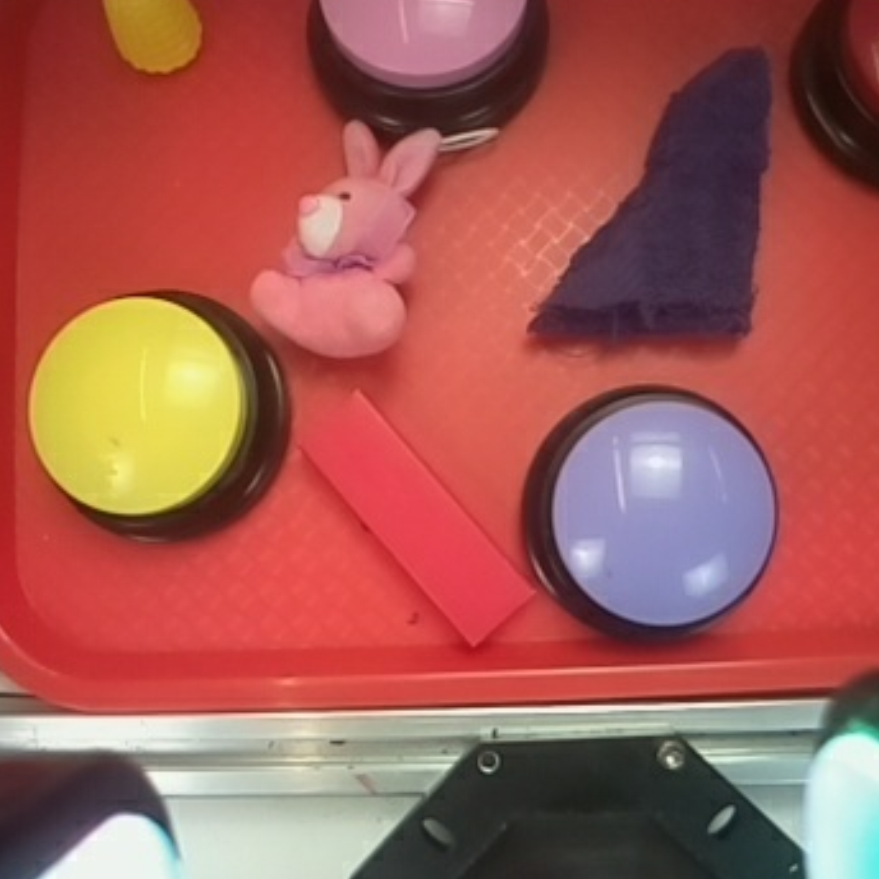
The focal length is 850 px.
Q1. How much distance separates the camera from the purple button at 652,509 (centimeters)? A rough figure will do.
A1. 26 centimeters

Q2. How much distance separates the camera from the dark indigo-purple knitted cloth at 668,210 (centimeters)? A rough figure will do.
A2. 29 centimeters

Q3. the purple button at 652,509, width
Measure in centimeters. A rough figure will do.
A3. 8 centimeters

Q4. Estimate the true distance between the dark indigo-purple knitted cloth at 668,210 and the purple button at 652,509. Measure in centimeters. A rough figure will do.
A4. 10 centimeters

